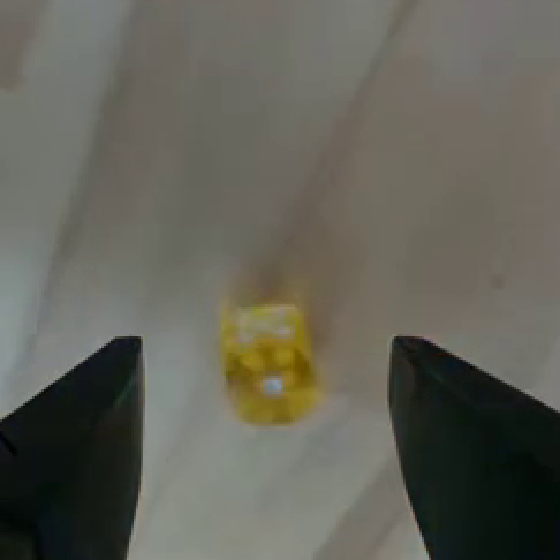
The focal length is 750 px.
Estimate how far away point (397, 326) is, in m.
0.13
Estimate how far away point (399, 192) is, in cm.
12.0
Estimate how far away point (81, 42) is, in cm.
11.4
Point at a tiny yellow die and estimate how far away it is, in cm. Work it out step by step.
Position in the image: (273, 390)
Opposite edges: (225, 368), (310, 361)
Size in the image = √((310 - 225)² + (368 - 361)²) = 85 px
Physical size ≈ 1.5 cm
Depth = focal length · physical size / size in the image = 750 · 1.5 / 85 = 13.2 cm
